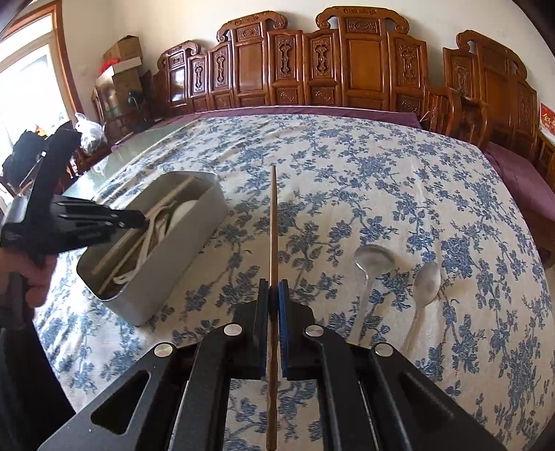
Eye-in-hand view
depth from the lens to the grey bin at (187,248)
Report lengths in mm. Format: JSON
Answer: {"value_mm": 233}
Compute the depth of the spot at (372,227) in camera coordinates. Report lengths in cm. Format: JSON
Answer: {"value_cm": 24.9}
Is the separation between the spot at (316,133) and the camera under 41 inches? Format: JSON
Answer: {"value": true}
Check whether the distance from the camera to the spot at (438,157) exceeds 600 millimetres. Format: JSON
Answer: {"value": false}
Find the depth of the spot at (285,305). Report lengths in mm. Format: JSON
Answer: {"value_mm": 97}
